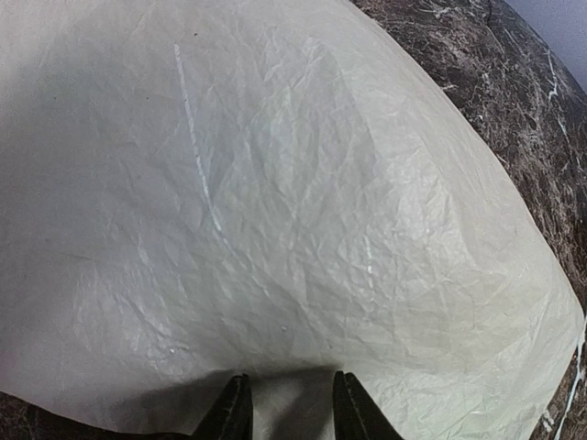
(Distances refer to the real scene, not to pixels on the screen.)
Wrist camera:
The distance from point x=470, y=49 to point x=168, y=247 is 27.2 cm.
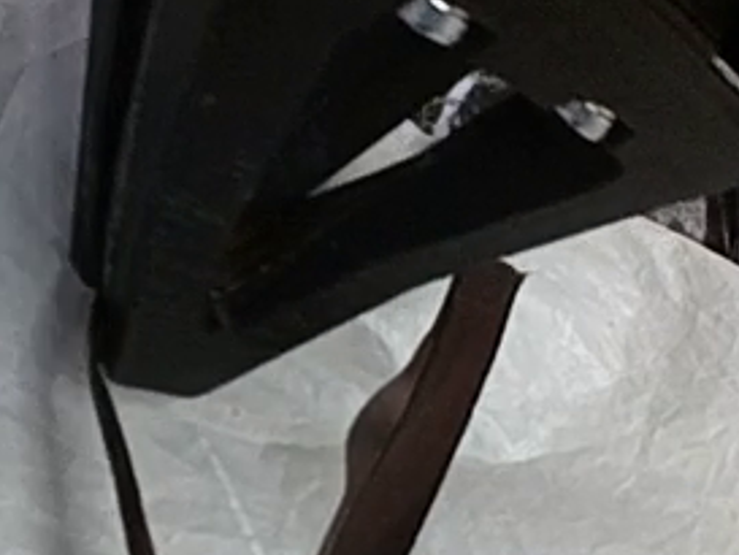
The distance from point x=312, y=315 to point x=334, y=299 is 0.4 cm.
